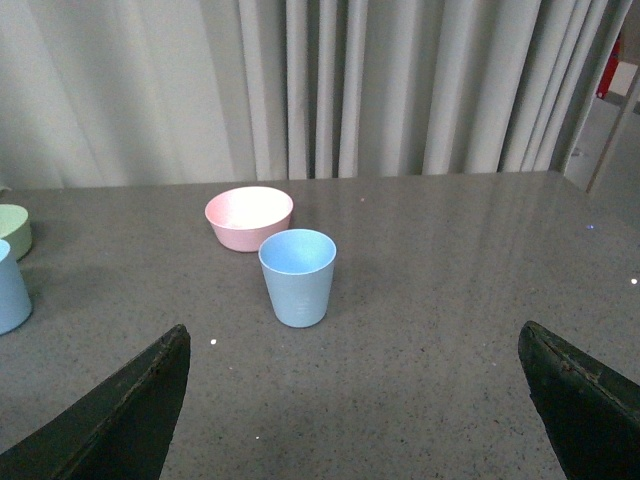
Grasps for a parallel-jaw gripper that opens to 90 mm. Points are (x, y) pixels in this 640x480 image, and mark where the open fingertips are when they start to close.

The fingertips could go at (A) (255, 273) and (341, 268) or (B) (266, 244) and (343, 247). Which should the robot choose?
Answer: A

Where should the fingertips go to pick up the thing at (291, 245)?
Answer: [[255, 274], [341, 269]]

